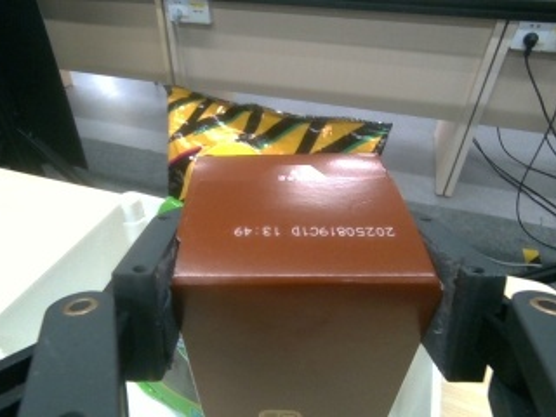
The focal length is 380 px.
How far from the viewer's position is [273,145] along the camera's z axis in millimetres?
239

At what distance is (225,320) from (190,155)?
19.4 cm

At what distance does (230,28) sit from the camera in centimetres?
141.2

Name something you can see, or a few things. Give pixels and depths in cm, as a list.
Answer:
- brown carton (304,261): 7.7 cm

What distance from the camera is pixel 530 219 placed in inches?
57.86

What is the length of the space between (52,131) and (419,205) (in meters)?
1.424

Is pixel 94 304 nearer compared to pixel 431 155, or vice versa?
pixel 94 304

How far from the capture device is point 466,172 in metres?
1.704

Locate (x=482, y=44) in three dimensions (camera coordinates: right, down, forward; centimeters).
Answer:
(64.3, -51.9, 122.6)

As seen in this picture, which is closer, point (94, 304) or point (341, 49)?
point (94, 304)

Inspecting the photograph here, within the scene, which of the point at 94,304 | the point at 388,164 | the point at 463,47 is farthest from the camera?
the point at 388,164

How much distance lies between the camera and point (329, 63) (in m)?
1.393

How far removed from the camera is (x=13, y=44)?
114.6cm

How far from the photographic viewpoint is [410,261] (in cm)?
7.8

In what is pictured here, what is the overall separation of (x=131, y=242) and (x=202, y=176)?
30.2 centimetres

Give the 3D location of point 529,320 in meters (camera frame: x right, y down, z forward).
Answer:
(0.040, 0.018, 0.063)

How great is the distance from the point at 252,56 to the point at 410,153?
34.78 inches

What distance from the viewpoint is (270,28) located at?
137.0 cm
